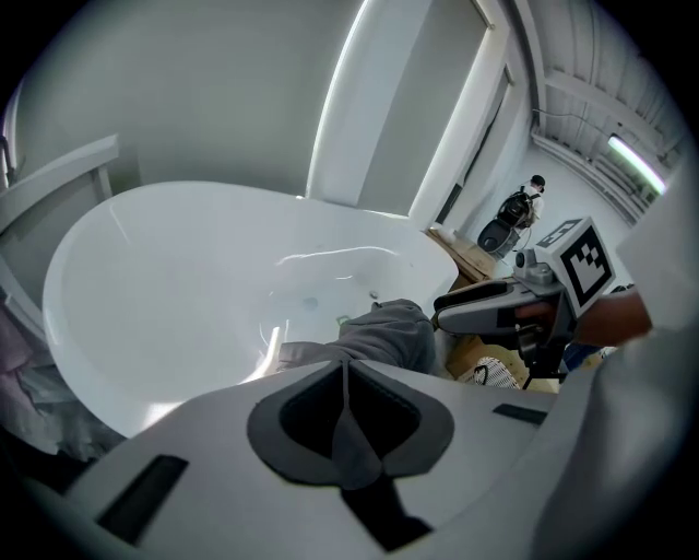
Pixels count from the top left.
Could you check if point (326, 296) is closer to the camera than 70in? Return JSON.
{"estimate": true}
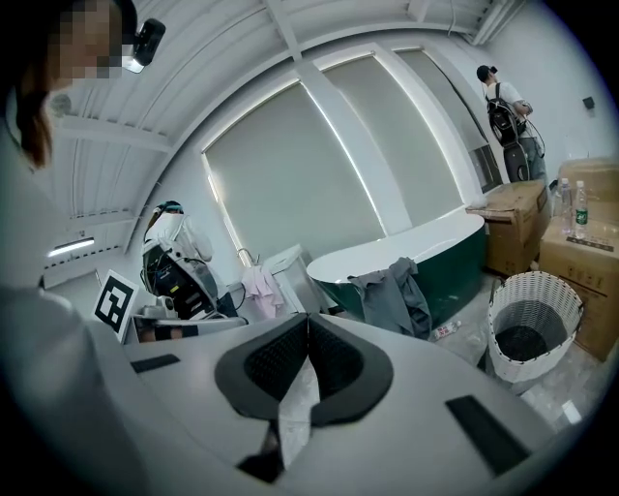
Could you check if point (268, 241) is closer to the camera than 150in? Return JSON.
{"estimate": true}
